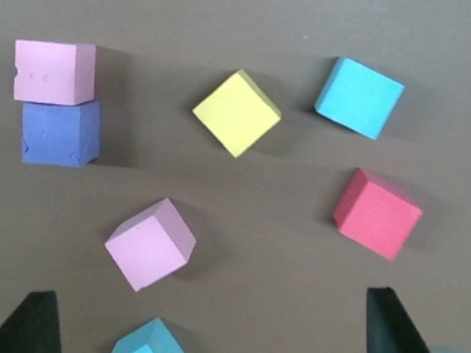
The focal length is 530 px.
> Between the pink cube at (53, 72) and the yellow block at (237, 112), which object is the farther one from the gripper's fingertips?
the pink cube
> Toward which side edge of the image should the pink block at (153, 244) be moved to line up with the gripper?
right
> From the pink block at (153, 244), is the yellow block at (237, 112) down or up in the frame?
up
